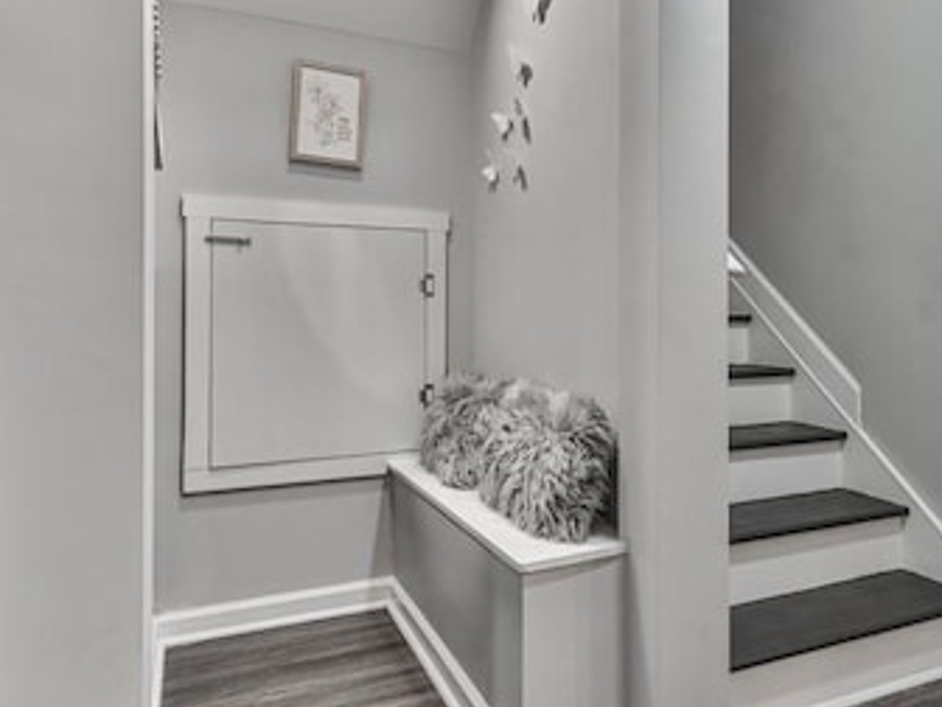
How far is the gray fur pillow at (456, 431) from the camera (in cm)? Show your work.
Edges: (473, 373), (442, 483)
Real size ≈ 33.8 cm
Size in the image = √((473 - 442)² + (483 - 373)²) = 114 px
Focal length ≈ 800 px
Distance from the camera = focal length · real size / size in the image = 800 · 33.8 / 114 = 237.2 cm
